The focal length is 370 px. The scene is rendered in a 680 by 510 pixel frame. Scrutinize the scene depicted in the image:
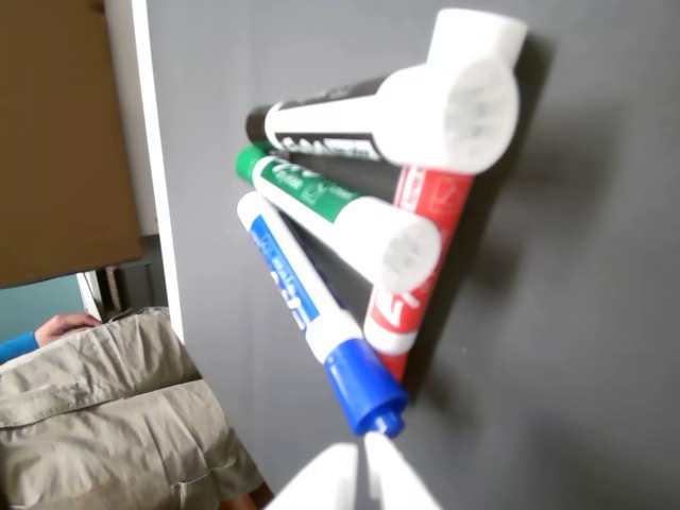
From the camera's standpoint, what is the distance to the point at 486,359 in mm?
94

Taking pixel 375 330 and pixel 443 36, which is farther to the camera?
pixel 375 330

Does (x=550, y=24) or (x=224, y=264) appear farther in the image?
(x=224, y=264)

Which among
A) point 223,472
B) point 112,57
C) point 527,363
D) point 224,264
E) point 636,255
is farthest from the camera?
point 223,472

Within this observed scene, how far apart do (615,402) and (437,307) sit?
4.3cm

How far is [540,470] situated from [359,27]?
0.124 m

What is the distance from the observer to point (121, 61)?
0.562 m

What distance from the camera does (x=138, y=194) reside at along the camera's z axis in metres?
0.667

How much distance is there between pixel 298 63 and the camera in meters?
0.132

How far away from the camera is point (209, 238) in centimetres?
27.3

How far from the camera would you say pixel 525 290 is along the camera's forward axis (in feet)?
0.265

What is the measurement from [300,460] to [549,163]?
0.214 metres

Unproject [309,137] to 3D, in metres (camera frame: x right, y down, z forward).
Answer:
(-0.007, -0.031, 0.094)

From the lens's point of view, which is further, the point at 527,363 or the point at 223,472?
the point at 223,472

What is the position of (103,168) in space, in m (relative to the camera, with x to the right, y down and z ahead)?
(-0.387, -0.152, 0.611)

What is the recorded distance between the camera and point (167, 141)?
1.022 ft

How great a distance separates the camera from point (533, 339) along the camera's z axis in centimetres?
8.2

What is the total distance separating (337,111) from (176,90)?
227 mm

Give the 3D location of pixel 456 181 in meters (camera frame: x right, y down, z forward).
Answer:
(0.024, -0.016, 0.073)

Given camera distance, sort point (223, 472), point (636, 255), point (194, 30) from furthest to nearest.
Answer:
point (223, 472), point (194, 30), point (636, 255)

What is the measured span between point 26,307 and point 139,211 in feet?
10.812

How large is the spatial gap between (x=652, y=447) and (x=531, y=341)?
28 mm

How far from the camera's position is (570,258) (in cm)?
7.2
